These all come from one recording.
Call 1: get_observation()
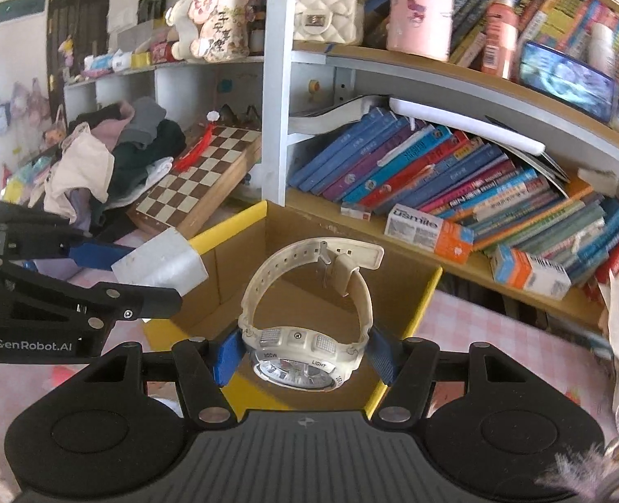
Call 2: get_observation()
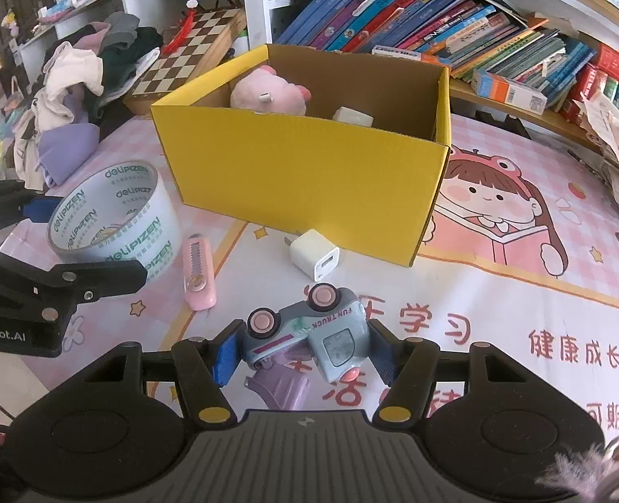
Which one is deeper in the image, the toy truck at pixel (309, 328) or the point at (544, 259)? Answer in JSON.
{"answer": "point at (544, 259)"}
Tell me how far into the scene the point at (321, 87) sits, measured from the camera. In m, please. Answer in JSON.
{"answer_m": 0.36}
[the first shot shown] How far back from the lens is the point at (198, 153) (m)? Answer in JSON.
{"answer_m": 0.54}
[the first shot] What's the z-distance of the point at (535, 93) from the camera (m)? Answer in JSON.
{"answer_m": 0.27}
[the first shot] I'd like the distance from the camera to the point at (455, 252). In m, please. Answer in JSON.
{"answer_m": 0.45}
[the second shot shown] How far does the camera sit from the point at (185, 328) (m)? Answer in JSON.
{"answer_m": 0.22}
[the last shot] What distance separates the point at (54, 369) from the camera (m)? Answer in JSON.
{"answer_m": 0.18}
